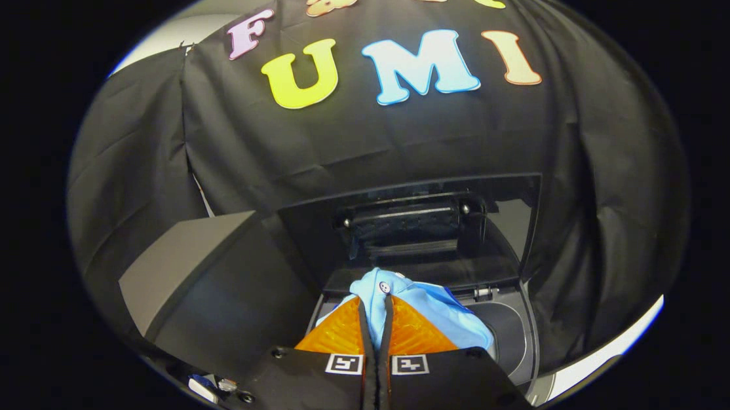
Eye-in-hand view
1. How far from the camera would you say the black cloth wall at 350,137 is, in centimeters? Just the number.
73.5
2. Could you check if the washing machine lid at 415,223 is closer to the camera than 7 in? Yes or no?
no
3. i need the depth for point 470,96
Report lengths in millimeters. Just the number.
554
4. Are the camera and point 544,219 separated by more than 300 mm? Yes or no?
yes
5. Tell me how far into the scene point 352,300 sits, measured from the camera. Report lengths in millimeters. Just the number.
127
